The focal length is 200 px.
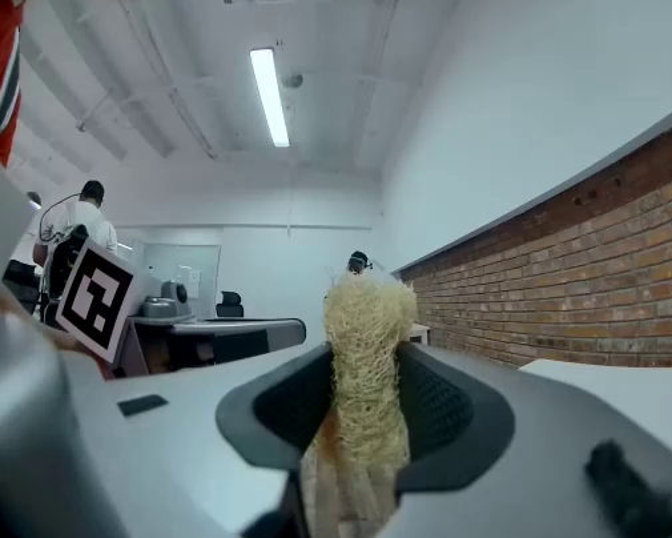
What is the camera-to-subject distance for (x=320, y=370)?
0.103m

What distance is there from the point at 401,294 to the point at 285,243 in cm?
297.6

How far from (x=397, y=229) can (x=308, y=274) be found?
4.577 ft

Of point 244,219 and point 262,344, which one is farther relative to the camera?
point 244,219

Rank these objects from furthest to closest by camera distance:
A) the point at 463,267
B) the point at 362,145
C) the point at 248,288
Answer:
the point at 248,288
the point at 362,145
the point at 463,267

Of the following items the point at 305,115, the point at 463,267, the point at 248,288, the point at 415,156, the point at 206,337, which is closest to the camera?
the point at 206,337

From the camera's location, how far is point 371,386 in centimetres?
10.5

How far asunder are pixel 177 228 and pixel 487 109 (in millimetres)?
4155

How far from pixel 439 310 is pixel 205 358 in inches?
75.85

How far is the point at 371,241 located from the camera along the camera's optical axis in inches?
119.52

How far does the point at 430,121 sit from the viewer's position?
136.4 centimetres

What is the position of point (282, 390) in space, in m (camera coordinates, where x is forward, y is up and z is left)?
(0.074, -0.048, 0.022)

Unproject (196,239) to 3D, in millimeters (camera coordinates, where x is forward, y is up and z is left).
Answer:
(2956, 427, 2260)

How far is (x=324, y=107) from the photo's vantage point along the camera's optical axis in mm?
1981

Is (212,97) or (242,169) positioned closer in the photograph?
(212,97)

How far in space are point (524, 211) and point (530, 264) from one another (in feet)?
0.906

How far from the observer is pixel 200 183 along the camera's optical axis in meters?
2.981

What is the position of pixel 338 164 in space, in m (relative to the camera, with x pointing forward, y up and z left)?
(3.056, 1.717, -0.011)

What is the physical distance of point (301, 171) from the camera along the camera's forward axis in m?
3.089

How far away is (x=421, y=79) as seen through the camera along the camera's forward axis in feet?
4.521

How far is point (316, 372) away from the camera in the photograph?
99 mm

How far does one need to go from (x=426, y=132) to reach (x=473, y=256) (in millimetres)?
1206

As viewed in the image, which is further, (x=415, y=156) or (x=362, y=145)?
(x=362, y=145)
